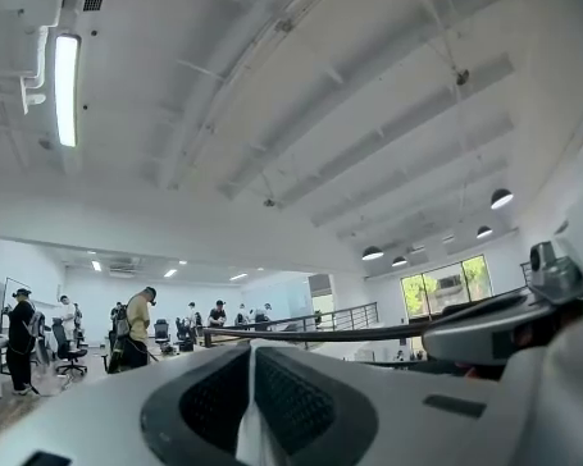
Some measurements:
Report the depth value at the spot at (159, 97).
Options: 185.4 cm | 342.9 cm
185.4 cm

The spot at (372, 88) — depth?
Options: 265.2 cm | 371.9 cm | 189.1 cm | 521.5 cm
265.2 cm

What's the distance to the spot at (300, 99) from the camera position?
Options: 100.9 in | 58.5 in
100.9 in

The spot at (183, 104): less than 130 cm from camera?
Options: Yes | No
No

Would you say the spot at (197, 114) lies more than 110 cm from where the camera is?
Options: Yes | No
Yes

